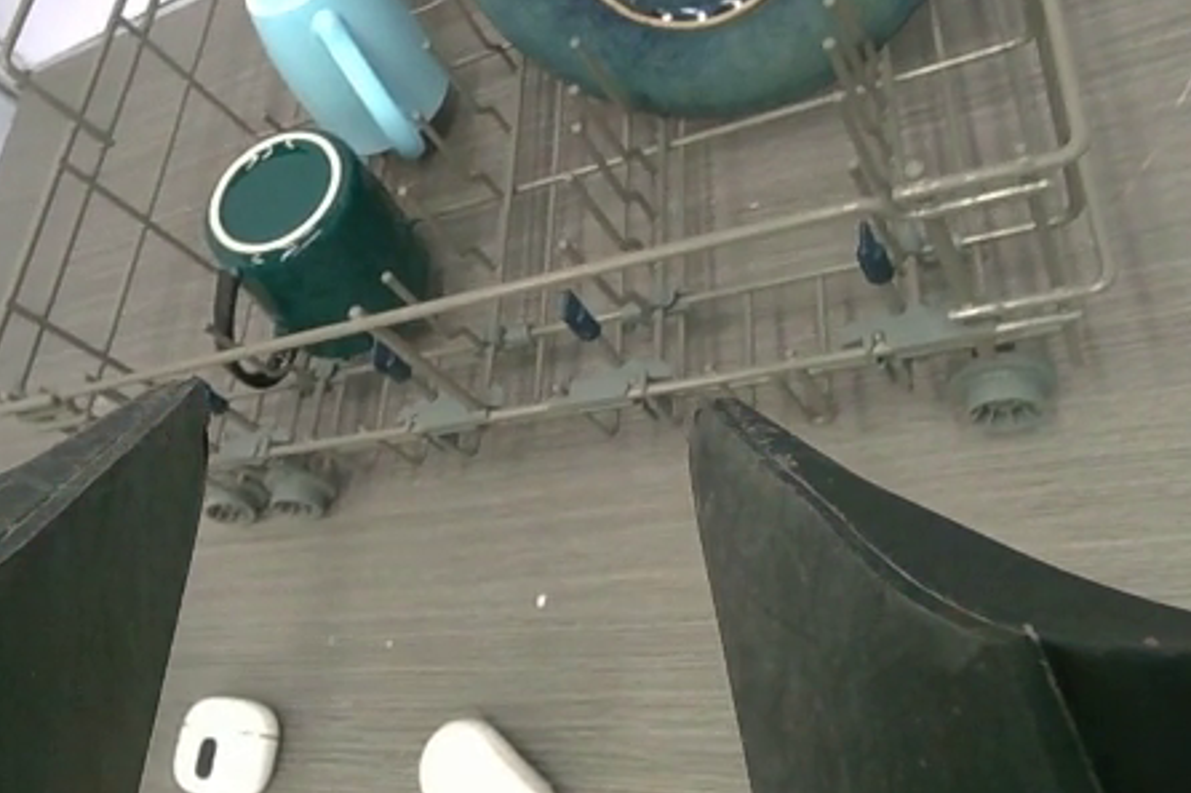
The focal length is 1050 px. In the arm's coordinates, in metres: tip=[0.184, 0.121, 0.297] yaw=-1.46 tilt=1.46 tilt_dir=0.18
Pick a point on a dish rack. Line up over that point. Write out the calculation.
Dish rack: pixel (789, 271)
Going straight down, the gripper lands at: (915, 742)
Gap right in the image: about -0.012 m
Gap up in the image: about 0.194 m
Image right, in the arm's axes = (cos(yaw), sin(yaw)) = (cos(-1.46), sin(-1.46)) = (0.111, -0.994)
Image up, in the arm's axes = (-sin(yaw), cos(yaw)) = (0.994, 0.111)
Move = gap right * image right + gap up * image up = -0.012 * (0.111, -0.994) + 0.194 * (0.994, 0.111) = (0.192, 0.033) m
Goal = tip + move = (0.184, 0.121) + (0.192, 0.033) = (0.376, 0.154) m
Distance to move = sqrt(0.192^2 + 0.033^2) = 0.195 m
Lined up before the move (within 0.02 m)? 0.195 >= 0.02, so no
